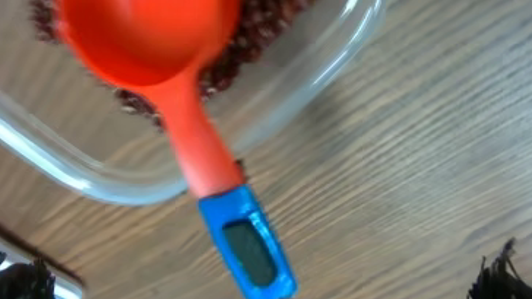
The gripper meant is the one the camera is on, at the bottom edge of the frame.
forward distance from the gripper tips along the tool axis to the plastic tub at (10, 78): 174 mm
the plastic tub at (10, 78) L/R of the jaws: left
